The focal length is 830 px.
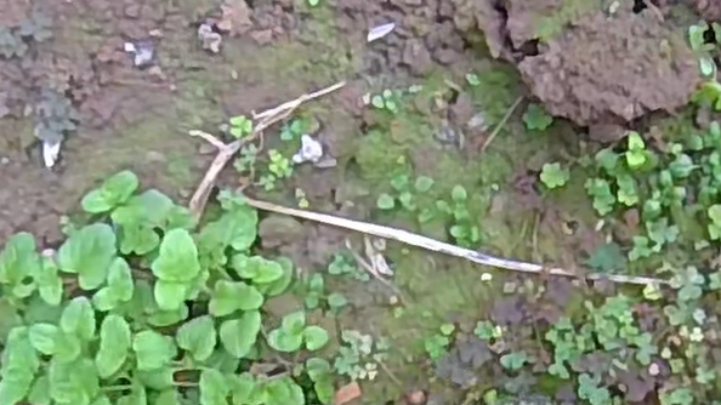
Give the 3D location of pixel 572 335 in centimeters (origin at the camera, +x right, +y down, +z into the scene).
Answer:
(13.6, 8.5, 51.9)

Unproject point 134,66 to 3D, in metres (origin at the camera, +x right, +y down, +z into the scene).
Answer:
(-0.145, -0.088, 0.570)

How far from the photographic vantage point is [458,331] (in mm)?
539

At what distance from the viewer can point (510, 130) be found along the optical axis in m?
0.56

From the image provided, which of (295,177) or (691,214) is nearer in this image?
(691,214)

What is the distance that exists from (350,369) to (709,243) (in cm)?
24.7

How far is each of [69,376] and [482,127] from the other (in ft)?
1.00

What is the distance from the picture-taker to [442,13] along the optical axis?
53.8 centimetres

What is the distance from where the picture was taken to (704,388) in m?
0.50

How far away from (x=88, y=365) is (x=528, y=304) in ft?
0.91

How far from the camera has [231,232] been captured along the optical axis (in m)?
0.57

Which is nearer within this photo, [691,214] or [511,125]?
[691,214]

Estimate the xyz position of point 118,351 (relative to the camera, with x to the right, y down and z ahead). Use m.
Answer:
(-0.144, 0.090, 0.519)

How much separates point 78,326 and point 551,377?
0.976ft

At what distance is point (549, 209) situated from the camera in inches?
21.55

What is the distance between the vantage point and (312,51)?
1.816 feet

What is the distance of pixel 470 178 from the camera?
568mm

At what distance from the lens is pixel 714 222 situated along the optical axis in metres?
0.49

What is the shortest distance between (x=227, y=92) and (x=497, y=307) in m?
0.23

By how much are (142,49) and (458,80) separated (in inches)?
8.12
